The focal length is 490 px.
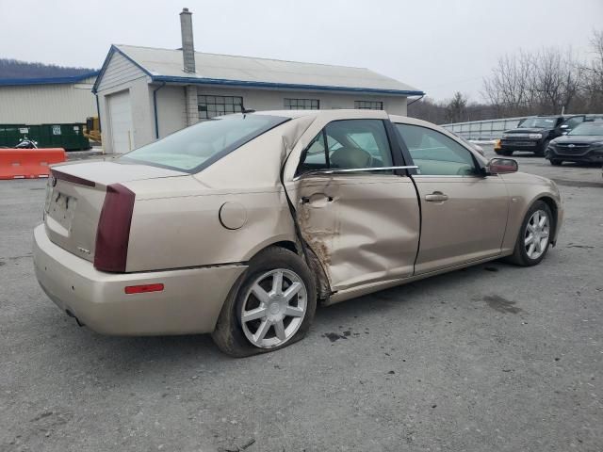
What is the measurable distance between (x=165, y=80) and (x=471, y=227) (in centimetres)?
1599

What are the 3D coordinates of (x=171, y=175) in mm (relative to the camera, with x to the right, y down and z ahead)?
(-729, -284, 2775)

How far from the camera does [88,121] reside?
26.0 metres

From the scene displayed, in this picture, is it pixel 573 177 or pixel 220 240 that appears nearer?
pixel 220 240

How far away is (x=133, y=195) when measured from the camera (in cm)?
251

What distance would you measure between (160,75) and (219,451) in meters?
17.5

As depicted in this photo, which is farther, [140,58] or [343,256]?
[140,58]

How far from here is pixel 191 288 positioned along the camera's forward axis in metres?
2.65

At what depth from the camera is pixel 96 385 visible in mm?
2701

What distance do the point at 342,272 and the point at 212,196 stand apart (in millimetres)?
1114

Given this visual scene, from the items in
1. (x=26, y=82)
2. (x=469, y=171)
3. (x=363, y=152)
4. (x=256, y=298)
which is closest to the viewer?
(x=256, y=298)

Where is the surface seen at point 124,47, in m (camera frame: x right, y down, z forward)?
(-7.39, -7.47, 20.62)

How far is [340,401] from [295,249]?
3.31 feet

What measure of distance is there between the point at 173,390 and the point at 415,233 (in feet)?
6.73

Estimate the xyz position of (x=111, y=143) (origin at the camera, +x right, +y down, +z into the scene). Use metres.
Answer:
(-9.02, -3.92, 23.41)

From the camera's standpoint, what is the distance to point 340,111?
3.59m

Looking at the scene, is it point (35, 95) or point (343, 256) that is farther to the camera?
point (35, 95)

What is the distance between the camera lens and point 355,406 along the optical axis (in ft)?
8.27

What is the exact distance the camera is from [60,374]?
2812 millimetres

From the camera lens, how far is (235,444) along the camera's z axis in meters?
2.22

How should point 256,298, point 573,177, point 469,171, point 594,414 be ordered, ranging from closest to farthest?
point 594,414
point 256,298
point 469,171
point 573,177

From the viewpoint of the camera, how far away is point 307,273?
10.3ft

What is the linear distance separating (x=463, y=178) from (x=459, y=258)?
675 mm
